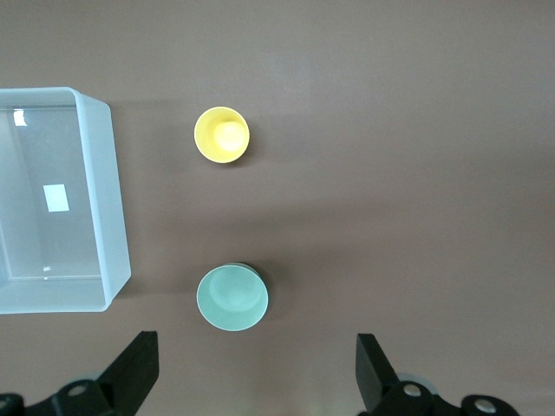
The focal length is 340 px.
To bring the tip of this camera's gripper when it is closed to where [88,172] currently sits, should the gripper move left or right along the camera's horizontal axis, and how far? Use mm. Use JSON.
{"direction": "left", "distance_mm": 258}

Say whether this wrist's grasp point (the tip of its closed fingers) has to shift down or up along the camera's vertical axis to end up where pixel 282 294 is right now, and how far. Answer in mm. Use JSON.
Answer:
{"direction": "down", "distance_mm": 89}

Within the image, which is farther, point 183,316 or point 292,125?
point 183,316

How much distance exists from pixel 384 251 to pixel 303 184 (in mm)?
189

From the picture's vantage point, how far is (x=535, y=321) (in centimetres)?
62.8

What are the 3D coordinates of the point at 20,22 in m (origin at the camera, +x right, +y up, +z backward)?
(-0.396, 0.289, -0.510)

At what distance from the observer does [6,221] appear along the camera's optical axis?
58.2 cm

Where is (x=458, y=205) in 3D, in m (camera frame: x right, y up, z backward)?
(0.307, 0.010, -0.576)

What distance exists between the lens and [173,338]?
639mm

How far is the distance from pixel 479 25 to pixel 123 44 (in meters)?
0.55

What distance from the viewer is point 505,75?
52.5cm

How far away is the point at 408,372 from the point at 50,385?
709 mm

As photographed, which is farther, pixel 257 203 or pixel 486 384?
pixel 486 384

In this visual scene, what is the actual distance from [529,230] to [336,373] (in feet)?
1.44

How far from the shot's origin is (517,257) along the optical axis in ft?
1.96

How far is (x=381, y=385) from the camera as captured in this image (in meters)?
0.11

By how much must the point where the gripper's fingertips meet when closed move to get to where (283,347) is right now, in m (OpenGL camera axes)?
(0.016, -0.199, -0.479)

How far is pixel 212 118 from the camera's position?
517mm

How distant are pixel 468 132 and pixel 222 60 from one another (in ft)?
1.36

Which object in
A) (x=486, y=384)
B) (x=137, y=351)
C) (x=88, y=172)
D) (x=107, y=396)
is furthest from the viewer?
(x=486, y=384)

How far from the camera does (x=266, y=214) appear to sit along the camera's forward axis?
58.0 cm

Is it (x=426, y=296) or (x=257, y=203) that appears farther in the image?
(x=426, y=296)

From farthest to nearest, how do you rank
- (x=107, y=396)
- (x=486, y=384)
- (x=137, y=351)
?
(x=486, y=384) → (x=137, y=351) → (x=107, y=396)

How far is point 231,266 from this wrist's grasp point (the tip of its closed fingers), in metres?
0.41

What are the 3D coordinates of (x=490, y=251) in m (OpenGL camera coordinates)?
(0.376, -0.072, -0.596)

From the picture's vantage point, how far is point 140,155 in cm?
55.7

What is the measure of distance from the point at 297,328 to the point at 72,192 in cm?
46.6
